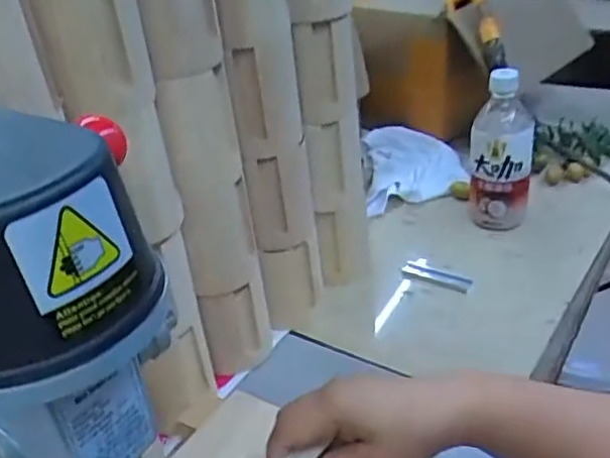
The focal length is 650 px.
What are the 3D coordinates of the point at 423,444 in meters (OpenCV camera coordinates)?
(0.069, 0.125, 0.374)

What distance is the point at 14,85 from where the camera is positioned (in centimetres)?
34.7

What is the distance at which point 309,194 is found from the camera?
0.63 meters

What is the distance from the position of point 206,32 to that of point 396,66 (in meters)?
0.33

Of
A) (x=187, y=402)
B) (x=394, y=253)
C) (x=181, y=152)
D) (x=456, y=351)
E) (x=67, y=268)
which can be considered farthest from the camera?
(x=394, y=253)

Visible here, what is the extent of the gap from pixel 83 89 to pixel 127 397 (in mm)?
213

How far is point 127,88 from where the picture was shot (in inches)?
16.69

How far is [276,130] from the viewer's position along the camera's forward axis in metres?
0.56

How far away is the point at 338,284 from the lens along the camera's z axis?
705 millimetres

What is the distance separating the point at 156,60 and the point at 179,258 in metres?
0.16

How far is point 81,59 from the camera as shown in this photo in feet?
1.29

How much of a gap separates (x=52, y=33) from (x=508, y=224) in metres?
0.58

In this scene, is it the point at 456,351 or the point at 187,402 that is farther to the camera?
the point at 456,351

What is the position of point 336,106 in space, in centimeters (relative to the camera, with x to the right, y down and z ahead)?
(3.0, -11.6, 61.2)

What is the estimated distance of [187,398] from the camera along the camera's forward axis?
553 mm

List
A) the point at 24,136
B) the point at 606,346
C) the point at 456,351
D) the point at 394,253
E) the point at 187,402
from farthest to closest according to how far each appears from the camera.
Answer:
the point at 606,346
the point at 394,253
the point at 456,351
the point at 187,402
the point at 24,136

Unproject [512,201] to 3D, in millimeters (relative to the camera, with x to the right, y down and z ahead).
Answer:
(251, -34, 780)

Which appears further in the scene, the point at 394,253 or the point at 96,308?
the point at 394,253

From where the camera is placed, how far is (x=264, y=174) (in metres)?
0.58

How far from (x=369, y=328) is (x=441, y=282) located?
0.10m

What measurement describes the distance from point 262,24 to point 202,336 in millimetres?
267

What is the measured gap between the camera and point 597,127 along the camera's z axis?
1031mm
